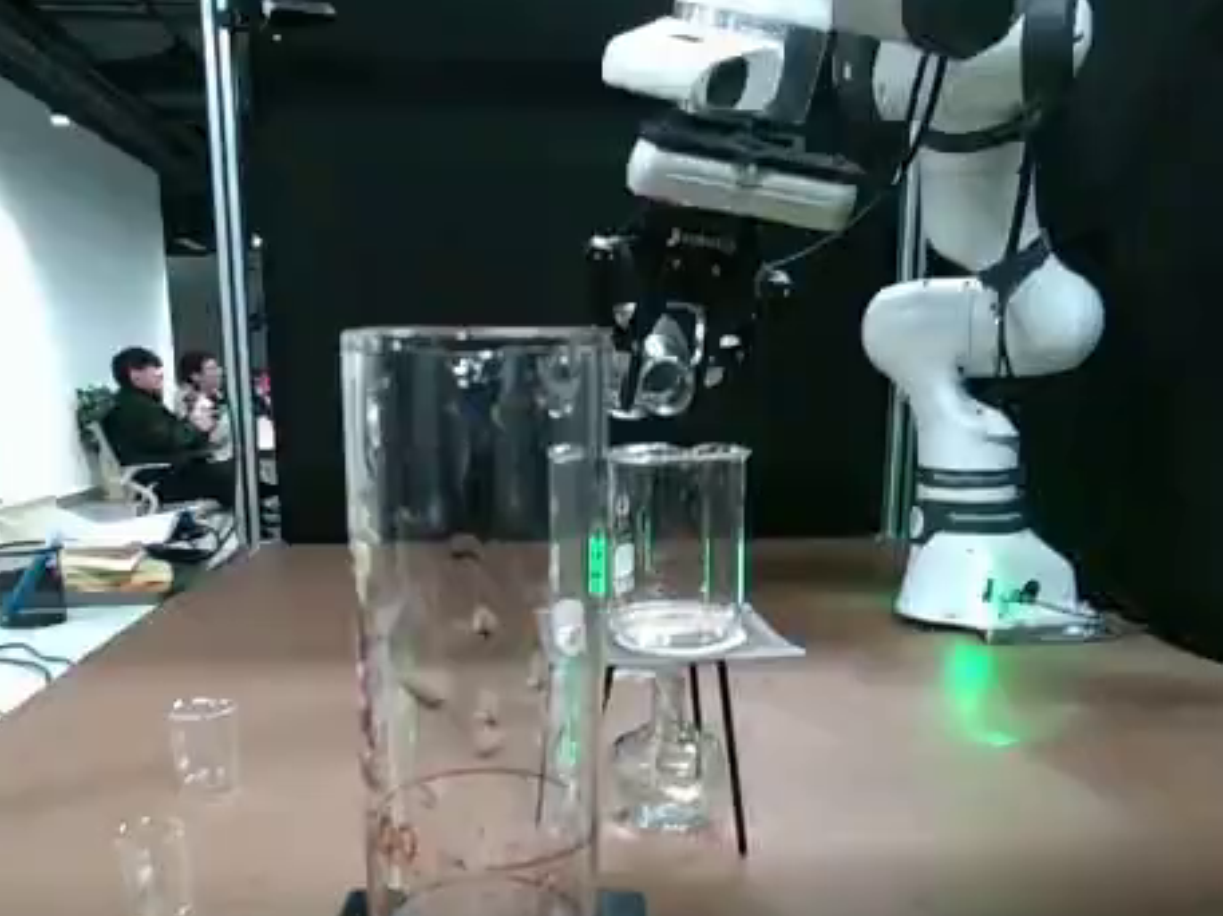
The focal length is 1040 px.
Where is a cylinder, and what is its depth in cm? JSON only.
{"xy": [475, 424], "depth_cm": 10.9}
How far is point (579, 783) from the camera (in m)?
0.120
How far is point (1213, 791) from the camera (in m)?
0.731
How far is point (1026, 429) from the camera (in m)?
1.349
